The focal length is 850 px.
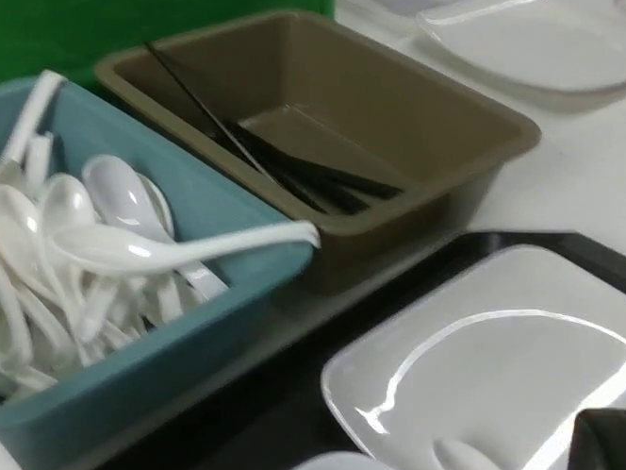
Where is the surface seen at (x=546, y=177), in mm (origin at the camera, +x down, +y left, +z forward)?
(-51, -207, 758)

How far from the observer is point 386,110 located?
747 millimetres

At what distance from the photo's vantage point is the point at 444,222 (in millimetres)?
643

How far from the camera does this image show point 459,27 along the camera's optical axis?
103.2 centimetres

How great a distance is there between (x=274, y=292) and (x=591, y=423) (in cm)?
50.1

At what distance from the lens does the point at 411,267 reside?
62.8 centimetres

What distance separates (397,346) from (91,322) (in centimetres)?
19.2

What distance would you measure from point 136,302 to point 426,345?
0.19m

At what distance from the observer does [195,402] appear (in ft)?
1.69

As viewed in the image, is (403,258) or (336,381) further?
(403,258)

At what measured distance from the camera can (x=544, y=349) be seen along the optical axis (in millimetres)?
568

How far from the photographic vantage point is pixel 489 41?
101.0 cm

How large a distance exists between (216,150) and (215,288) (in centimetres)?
10.9

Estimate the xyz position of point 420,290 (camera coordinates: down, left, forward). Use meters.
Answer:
(0.040, -0.077, 0.610)

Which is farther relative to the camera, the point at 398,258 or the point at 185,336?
the point at 398,258

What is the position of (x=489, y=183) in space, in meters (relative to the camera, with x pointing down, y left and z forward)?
(-0.039, -0.134, 0.649)

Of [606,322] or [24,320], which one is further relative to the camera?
[606,322]

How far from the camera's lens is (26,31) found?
657 millimetres

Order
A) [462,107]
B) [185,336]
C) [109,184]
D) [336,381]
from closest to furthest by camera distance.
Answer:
1. [185,336]
2. [336,381]
3. [109,184]
4. [462,107]

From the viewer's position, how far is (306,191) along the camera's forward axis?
695mm

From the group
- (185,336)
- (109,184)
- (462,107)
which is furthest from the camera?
(462,107)

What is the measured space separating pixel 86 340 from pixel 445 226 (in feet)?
0.99

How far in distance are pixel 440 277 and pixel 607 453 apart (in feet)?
1.72
